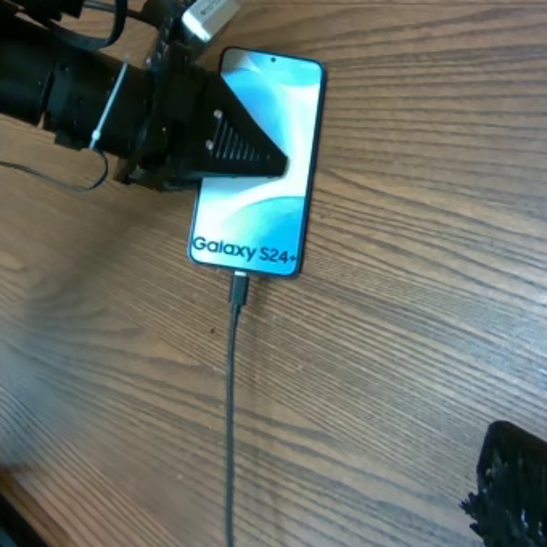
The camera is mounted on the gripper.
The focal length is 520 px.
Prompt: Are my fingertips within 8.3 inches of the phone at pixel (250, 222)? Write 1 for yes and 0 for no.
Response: 0

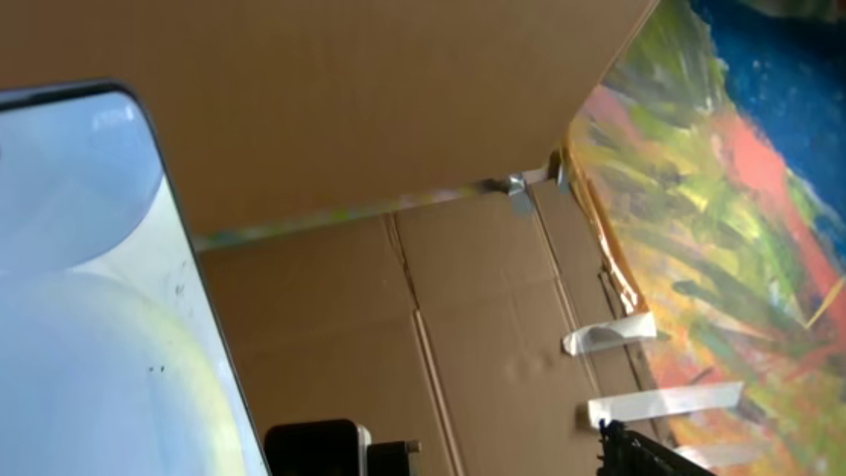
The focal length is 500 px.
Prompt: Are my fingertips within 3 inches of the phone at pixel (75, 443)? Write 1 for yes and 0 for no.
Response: 1

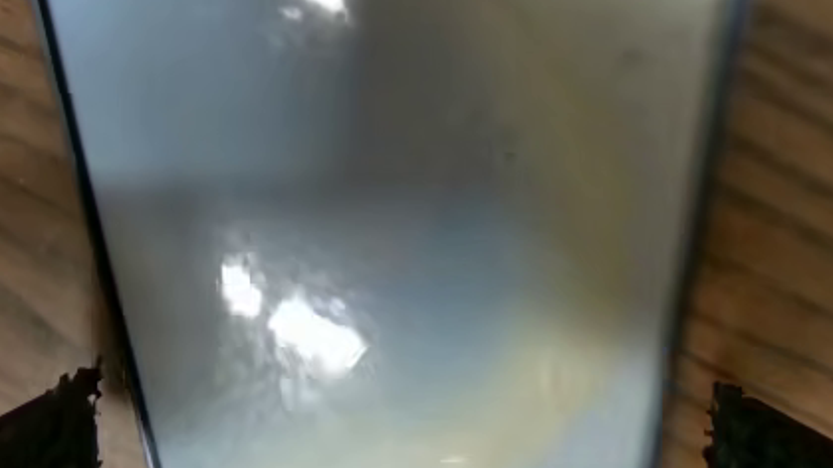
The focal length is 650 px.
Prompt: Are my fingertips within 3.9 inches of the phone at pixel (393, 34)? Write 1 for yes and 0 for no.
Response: 1

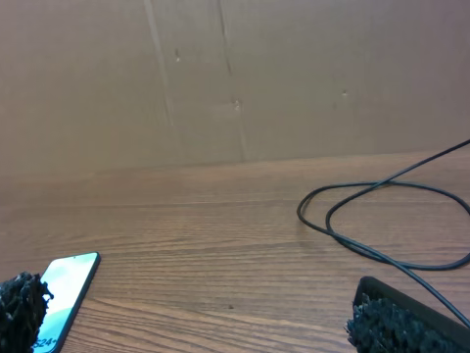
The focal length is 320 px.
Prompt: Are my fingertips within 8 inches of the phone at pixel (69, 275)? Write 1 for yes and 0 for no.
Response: 0

